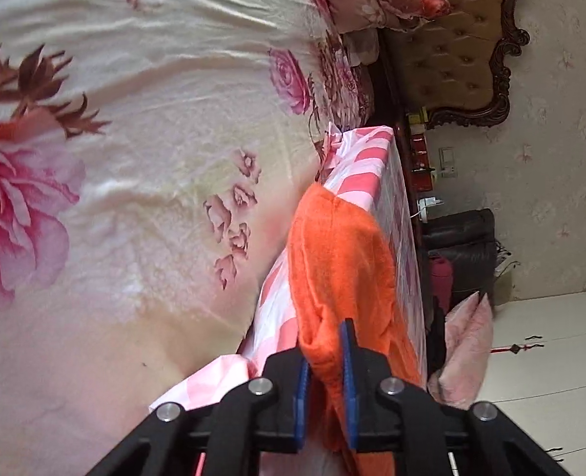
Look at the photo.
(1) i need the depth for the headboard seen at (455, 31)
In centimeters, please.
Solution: 96.0 centimeters
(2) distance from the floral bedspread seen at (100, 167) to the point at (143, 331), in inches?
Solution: 4.3 inches
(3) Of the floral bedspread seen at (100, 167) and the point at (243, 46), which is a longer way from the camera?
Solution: the point at (243, 46)
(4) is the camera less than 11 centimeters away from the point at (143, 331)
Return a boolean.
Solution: false
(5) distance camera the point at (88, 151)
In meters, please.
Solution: 0.153 meters
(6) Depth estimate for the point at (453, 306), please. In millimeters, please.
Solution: 1360 millimeters
